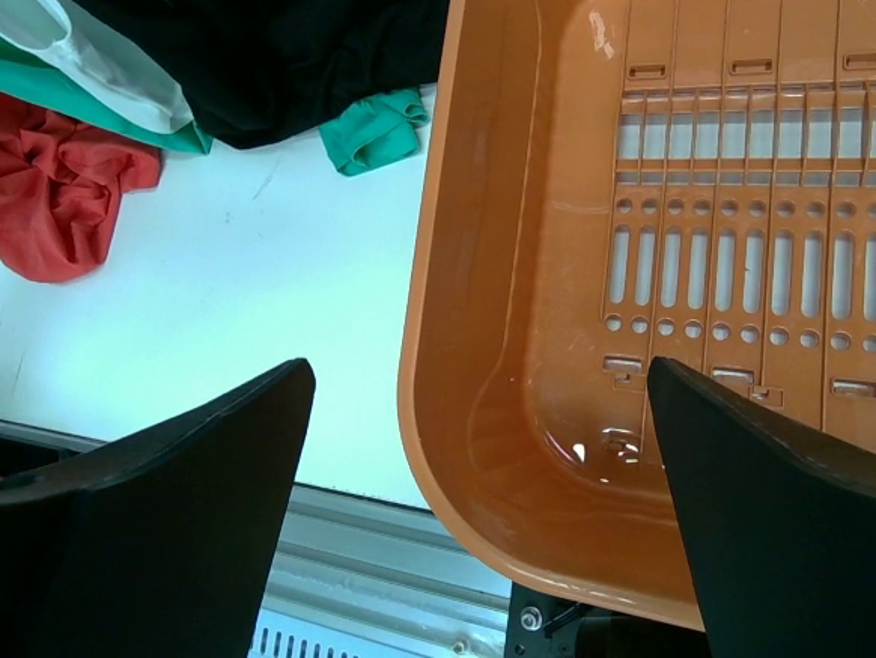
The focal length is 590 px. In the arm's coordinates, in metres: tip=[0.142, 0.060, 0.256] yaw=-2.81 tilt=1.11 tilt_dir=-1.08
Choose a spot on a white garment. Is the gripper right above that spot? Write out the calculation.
White garment: pixel (41, 21)
Going straight down, the gripper lands at: (595, 402)
Offset right in the picture: about -0.307 m
Offset up in the picture: about 0.227 m
Picture right, in the arm's axes = (cos(yaw), sin(yaw)) = (cos(-2.81), sin(-2.81)) = (-0.946, -0.326)
Picture up, in the arm's axes = (-sin(yaw), cos(yaw)) = (0.326, -0.946)
Move = offset right * picture right + offset up * picture up = -0.307 * (-0.946, -0.326) + 0.227 * (0.326, -0.946) = (0.364, -0.115) m
Goal = tip + move = (0.142, 0.060) + (0.364, -0.115) = (0.506, -0.055) m
Length of the move = sqrt(0.364^2 + (-0.115)^2) = 0.382 m
Lined up (within 0.02 m)? 0.382 >= 0.02, so no
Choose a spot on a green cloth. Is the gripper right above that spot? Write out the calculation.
Green cloth: pixel (372, 134)
Going straight down, the gripper lands at: (595, 402)
Offset right in the picture: about -0.160 m
Offset up in the picture: about 0.203 m
Picture right, in the arm's axes = (cos(yaw), sin(yaw)) = (cos(-2.81), sin(-2.81)) = (-0.946, -0.326)
Picture up, in the arm's axes = (-sin(yaw), cos(yaw)) = (0.326, -0.946)
Move = offset right * picture right + offset up * picture up = -0.160 * (-0.946, -0.326) + 0.203 * (0.326, -0.946) = (0.218, -0.140) m
Goal = tip + move = (0.142, 0.060) + (0.218, -0.140) = (0.360, -0.080) m
Length of the move = sqrt(0.218^2 + (-0.140)^2) = 0.259 m
Lined up (within 0.02 m)? 0.259 >= 0.02, so no
